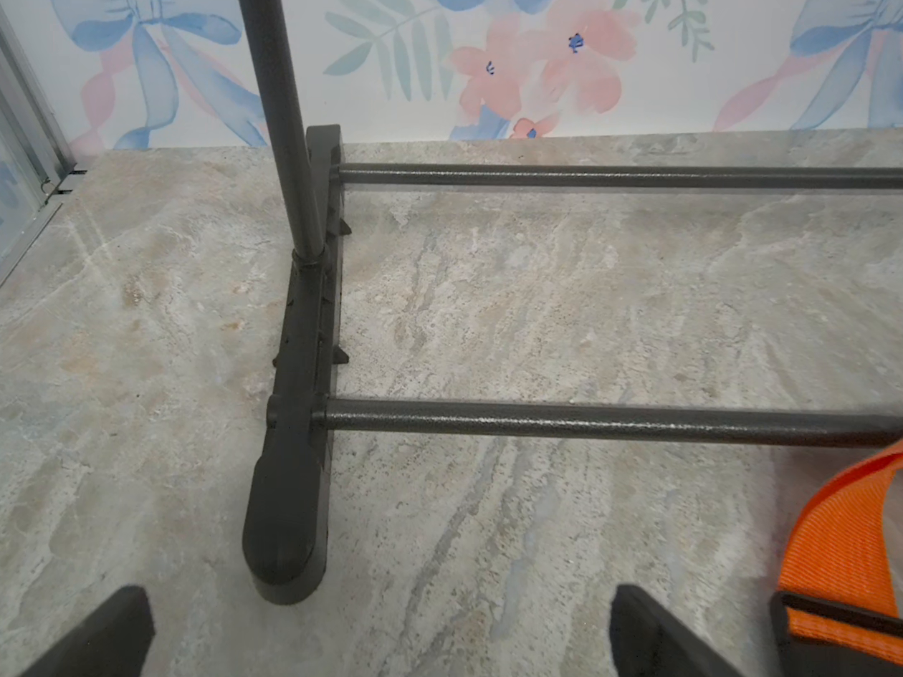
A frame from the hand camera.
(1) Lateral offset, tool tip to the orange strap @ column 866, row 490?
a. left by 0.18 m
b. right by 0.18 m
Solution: b
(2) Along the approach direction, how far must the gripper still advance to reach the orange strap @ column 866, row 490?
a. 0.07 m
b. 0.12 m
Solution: a
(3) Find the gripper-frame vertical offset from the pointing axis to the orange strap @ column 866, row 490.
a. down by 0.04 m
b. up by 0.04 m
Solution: a
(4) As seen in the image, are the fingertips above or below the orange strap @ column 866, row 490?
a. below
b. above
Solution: a
